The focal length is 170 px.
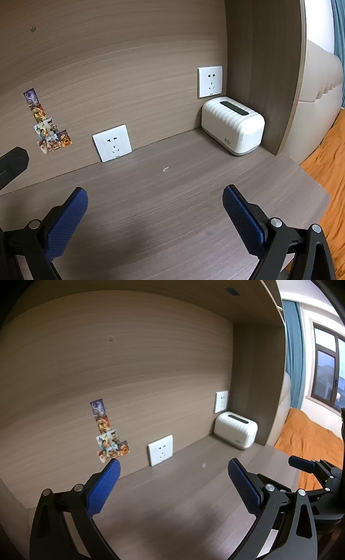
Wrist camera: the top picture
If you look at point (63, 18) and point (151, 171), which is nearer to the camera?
point (63, 18)

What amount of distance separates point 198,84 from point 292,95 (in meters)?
0.24

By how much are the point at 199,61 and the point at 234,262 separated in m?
0.44

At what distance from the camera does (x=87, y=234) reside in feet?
0.82

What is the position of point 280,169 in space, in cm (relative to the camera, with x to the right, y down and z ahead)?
(27.4, 7.0, 35.6)

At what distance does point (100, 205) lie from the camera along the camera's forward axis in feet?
1.00

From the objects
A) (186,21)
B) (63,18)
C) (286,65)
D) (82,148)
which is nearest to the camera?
(63,18)

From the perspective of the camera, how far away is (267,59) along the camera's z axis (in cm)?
32.0

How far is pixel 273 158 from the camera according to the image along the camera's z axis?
0.39 meters

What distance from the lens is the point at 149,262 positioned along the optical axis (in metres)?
0.21

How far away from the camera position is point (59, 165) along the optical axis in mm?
359

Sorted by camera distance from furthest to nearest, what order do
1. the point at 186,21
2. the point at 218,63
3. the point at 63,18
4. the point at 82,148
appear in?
the point at 218,63, the point at 82,148, the point at 186,21, the point at 63,18

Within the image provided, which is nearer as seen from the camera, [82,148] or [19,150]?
[19,150]

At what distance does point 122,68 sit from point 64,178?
0.31 m

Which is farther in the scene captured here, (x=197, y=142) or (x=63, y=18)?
(x=197, y=142)

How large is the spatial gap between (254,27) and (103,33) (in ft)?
1.14

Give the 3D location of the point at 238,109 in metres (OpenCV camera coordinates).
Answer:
(0.173, -0.080, 0.410)

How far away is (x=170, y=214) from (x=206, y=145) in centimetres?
21.9

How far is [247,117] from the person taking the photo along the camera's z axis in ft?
1.22

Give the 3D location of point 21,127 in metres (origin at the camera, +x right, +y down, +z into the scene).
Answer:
(-0.336, -0.031, 0.261)

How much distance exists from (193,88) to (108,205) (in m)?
0.35

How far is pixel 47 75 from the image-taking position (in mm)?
247

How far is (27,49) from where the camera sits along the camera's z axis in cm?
19.6
